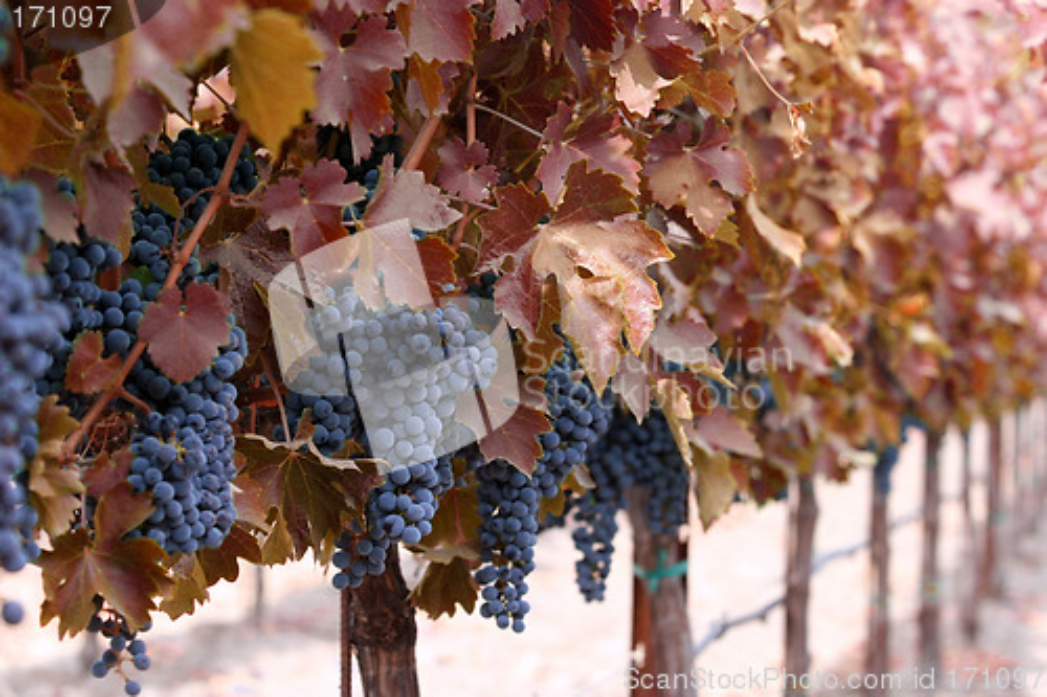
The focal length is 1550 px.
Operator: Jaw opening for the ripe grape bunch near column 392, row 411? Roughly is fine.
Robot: It's about 11 cm across.
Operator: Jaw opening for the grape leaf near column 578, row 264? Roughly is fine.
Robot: It's about 11 cm across.
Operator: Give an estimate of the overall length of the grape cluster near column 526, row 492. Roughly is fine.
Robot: 20 cm, roughly.
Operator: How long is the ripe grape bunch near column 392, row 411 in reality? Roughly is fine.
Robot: 18 cm.
